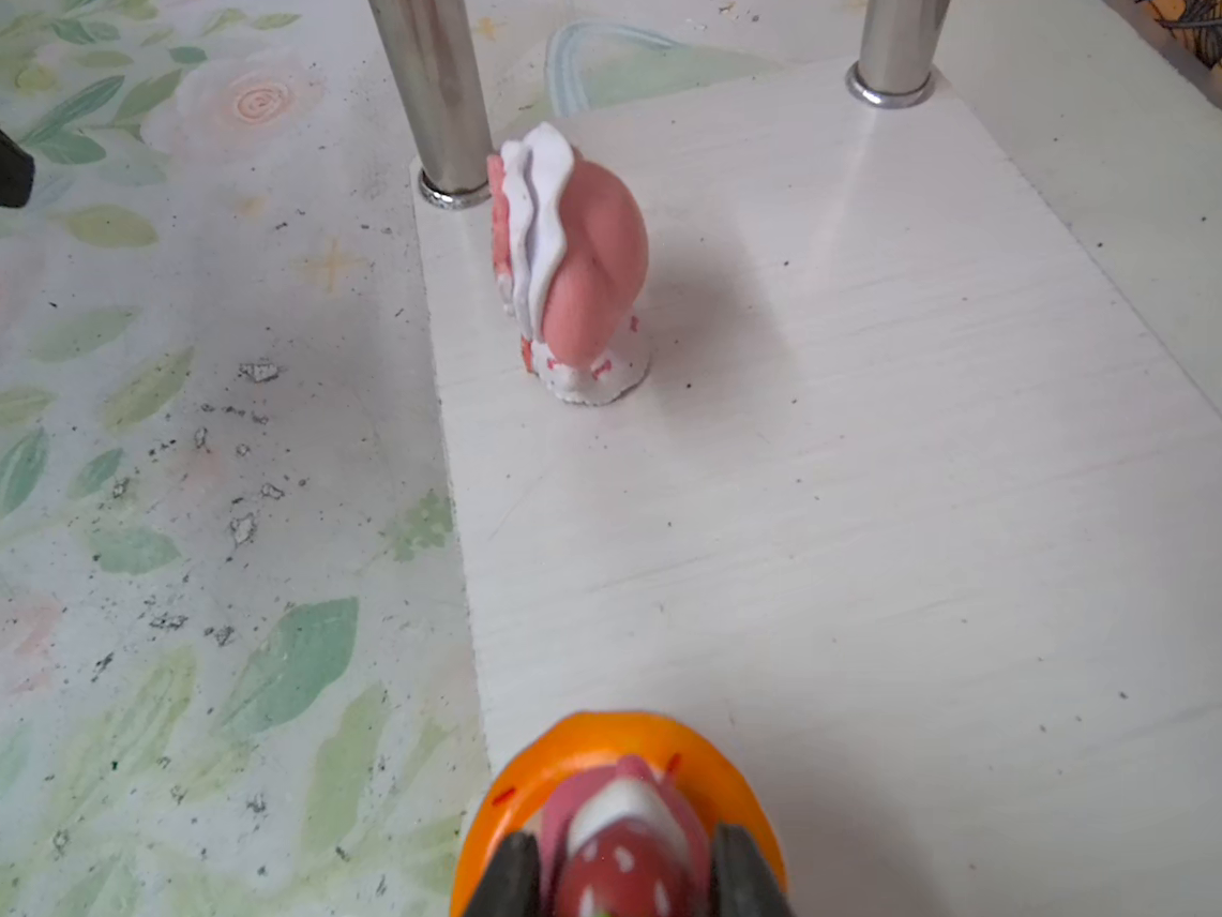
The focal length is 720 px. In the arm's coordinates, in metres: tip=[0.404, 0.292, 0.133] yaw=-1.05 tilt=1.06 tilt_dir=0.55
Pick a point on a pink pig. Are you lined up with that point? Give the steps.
Pink pig: at (567, 218)
Where the gripper would land if lowered straight down: (612, 870)
Error right in the image ≈ -0.010 m
Error up in the image ≈ 0.115 m
Image right, in the arm's axes = (cos(yaw), sin(yaw)) = (cos(-1.05), sin(-1.05)) = (0.498, -0.867)
Image up, in the arm's axes = (-sin(yaw), cos(yaw)) = (0.867, 0.498)
Move = error right × image right + error up × image up = -0.010 × (0.498, -0.867) + 0.115 × (0.867, 0.498) = (0.095, 0.066) m
Target = tip + move = (0.404, 0.292) + (0.095, 0.066) = (0.499, 0.358) m
Distance to move = √(0.095² + 0.066²) = 0.116 m
Lined up (within 0.02 m)? 0.116 ≥ 0.02, so no
